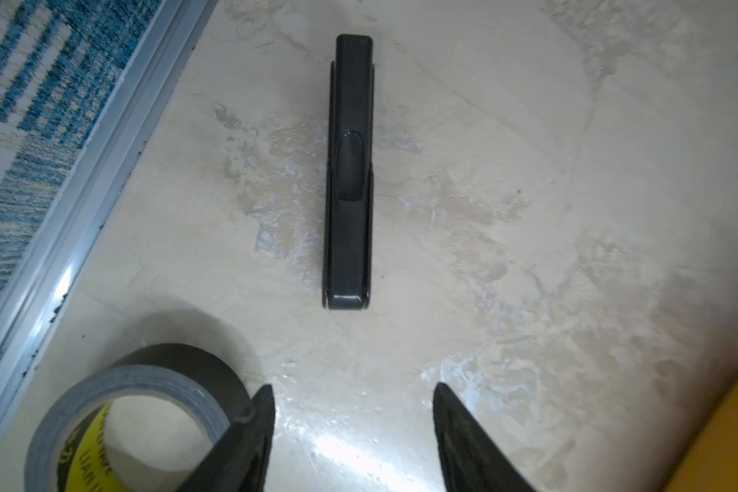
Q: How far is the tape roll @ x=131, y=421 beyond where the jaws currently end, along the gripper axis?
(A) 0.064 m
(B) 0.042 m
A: (B) 0.042 m
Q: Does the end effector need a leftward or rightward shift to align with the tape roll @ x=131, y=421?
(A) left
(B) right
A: (A) left
